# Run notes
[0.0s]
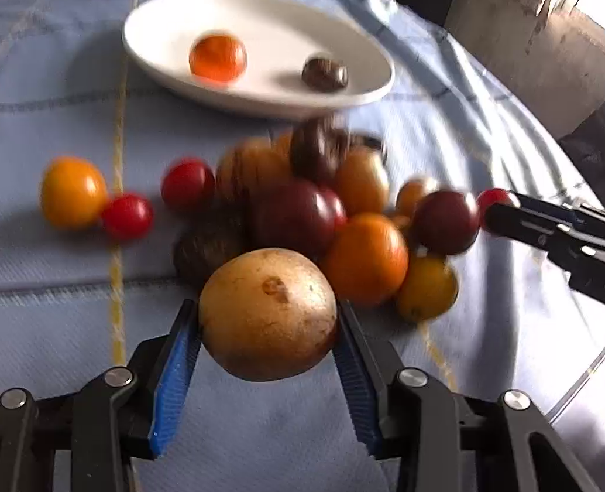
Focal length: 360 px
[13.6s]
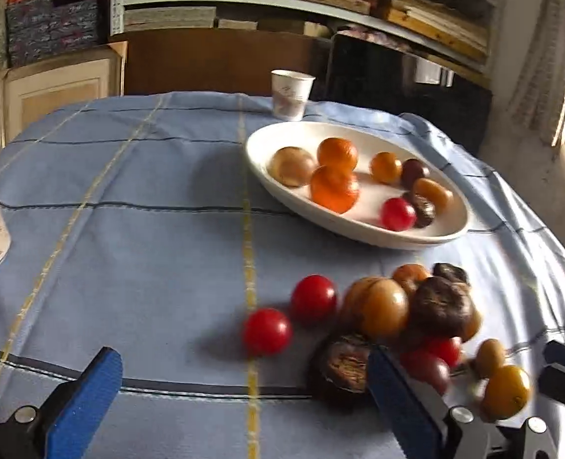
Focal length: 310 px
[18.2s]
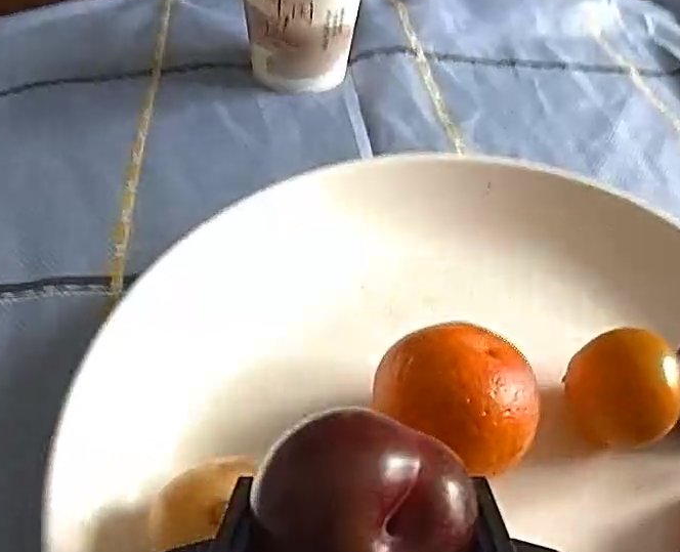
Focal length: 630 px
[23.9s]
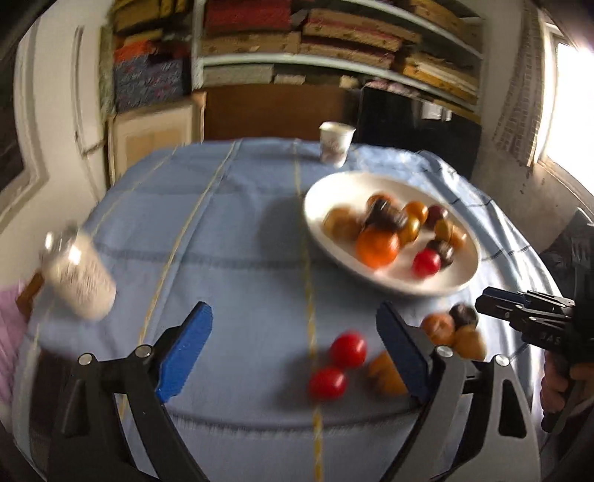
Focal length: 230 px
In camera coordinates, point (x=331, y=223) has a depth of 26 cm.
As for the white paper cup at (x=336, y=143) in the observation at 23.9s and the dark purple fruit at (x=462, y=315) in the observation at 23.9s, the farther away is the white paper cup.
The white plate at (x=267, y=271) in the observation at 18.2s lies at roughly 21 cm from the camera.
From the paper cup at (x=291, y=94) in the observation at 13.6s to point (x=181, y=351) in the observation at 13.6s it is 46 cm.
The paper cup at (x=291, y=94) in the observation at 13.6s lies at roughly 49 cm from the camera.
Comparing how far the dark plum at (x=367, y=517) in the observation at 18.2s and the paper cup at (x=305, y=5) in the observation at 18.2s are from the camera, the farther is the paper cup.
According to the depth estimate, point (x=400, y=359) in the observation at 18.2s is 17 cm from the camera.
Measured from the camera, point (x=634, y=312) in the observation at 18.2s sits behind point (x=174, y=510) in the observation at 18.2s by 9 cm.
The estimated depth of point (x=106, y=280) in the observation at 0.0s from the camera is 16 cm.
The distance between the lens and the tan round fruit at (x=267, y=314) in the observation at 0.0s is 10 cm.
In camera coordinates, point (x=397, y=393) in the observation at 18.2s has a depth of 16 cm.
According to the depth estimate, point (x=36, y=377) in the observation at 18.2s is 20 cm from the camera.
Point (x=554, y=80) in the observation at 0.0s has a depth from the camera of 111 cm.
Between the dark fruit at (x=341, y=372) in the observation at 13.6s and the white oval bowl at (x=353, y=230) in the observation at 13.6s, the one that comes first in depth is the dark fruit.
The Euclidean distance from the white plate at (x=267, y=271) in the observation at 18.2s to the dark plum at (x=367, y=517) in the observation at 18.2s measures 13 cm.
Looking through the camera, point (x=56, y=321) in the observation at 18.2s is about 22 cm away.
